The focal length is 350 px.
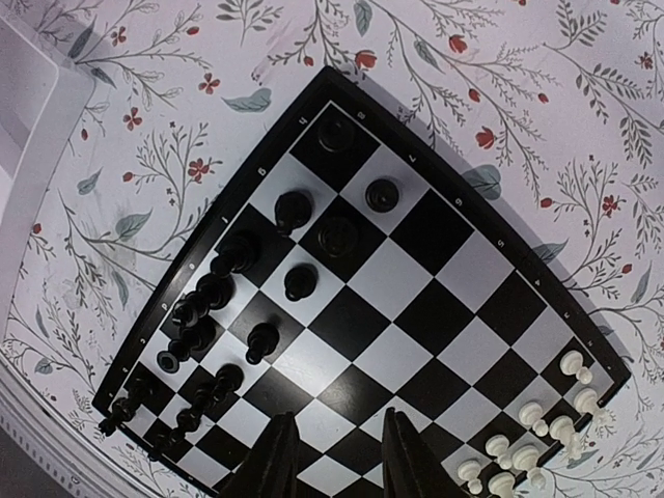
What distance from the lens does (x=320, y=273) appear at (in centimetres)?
17.6

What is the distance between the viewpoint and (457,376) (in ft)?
0.597

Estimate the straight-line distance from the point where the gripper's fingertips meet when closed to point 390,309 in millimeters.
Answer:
91

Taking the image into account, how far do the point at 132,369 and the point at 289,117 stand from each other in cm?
18.3

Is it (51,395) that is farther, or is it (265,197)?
(51,395)

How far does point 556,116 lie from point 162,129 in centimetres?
23.1

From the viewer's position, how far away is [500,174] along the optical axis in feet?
0.582

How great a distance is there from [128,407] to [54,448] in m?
0.216

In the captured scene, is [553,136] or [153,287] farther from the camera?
[153,287]

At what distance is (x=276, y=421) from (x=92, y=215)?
0.193 metres

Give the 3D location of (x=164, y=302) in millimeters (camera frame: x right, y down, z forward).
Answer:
(-96, 32, 185)

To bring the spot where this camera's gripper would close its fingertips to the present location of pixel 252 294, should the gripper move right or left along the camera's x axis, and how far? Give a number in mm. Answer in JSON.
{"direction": "left", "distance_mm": 43}

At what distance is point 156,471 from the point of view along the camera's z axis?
0.234 m

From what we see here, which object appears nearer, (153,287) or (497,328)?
(497,328)

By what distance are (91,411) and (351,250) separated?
0.843 feet

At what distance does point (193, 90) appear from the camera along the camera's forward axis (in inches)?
7.04

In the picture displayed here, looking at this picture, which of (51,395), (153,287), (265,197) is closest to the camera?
(265,197)

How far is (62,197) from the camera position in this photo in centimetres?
19.5

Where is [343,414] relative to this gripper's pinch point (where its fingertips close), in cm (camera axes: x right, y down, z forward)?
(0.5, 4.5, 9.7)

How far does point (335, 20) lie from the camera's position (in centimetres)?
16.8

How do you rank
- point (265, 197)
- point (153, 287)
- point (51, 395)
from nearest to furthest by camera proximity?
1. point (265, 197)
2. point (153, 287)
3. point (51, 395)

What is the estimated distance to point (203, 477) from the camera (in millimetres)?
210

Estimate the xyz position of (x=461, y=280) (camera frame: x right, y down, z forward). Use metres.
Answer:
(0.065, 0.017, 0.173)

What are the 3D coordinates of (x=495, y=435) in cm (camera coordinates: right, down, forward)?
(10.3, 12.0, 18.8)

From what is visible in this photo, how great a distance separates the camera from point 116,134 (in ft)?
0.608

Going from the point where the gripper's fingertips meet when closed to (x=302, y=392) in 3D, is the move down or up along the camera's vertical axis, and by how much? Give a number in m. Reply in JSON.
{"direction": "down", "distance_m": 0.030}

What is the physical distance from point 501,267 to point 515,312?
0.028 m
